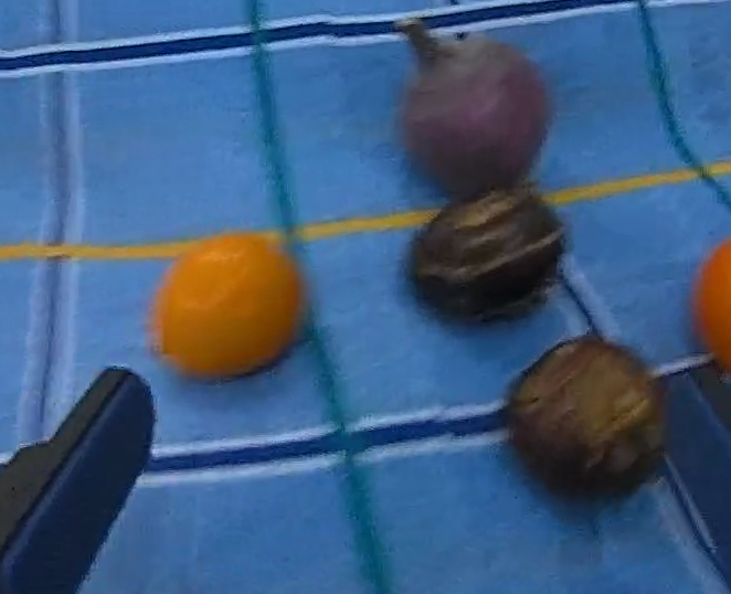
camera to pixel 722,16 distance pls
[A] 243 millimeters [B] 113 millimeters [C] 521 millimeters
A

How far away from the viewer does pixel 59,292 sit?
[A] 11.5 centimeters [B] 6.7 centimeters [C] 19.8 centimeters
C

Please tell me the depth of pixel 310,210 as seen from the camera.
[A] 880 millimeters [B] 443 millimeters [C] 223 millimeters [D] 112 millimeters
C

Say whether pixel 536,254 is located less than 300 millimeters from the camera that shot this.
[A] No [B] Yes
B

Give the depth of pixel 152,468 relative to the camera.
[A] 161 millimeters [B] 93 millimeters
A

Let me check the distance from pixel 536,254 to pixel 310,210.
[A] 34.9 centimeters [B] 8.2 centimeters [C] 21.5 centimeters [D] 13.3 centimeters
B

